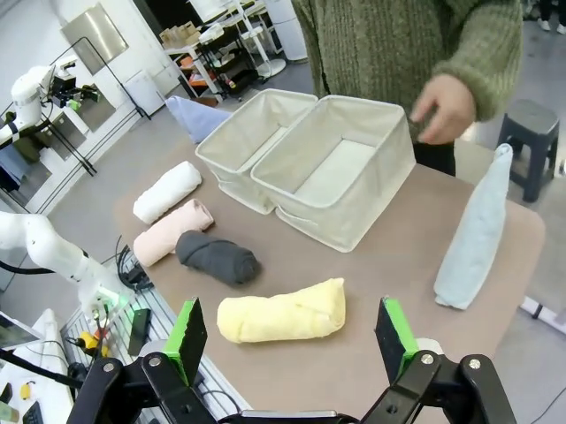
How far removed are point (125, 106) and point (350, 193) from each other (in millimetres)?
4300

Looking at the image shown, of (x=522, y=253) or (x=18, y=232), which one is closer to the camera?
(x=522, y=253)

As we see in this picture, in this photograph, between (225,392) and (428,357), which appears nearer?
(428,357)

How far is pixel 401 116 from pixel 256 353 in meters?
0.522

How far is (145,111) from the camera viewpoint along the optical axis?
12.775 feet

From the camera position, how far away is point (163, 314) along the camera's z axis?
87.4 centimetres

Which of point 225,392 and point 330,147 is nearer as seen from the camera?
point 225,392

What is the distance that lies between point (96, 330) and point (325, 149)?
2.924ft

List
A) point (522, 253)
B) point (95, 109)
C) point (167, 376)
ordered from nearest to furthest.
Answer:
point (167, 376)
point (522, 253)
point (95, 109)

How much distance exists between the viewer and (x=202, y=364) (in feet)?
2.394

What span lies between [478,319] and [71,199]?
436.2 cm

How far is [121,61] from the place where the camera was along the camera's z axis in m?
3.569

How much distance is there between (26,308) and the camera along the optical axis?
2.563 metres

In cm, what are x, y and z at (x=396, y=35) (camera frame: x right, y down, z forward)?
(22.5, -36.8, 54.0)

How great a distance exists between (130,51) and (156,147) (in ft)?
5.619

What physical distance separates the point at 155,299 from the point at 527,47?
356.4cm

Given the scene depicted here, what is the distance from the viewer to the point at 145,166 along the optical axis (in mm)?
3071

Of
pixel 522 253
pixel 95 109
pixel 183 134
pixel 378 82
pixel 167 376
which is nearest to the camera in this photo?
pixel 167 376

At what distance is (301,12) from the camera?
0.643m

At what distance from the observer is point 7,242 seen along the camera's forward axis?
66.3 cm

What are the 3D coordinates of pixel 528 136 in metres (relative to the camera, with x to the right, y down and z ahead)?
(1.162, -0.396, 1.171)

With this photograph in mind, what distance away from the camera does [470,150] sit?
1.686 metres

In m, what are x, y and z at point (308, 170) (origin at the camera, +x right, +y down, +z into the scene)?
(0.057, -0.115, 0.753)
